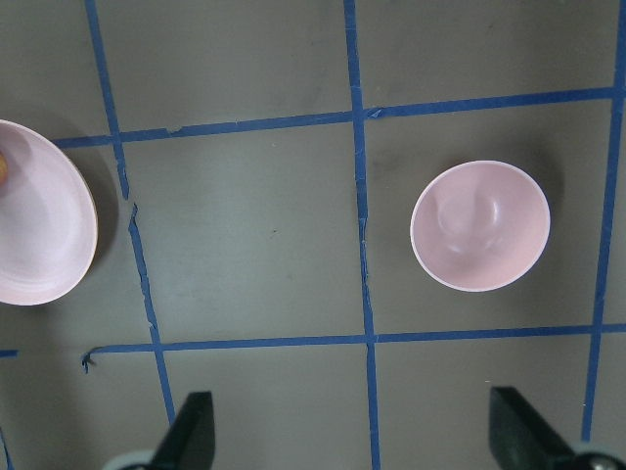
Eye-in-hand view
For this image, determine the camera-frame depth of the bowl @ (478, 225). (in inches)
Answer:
18 in
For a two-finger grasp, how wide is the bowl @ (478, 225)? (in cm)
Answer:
12 cm
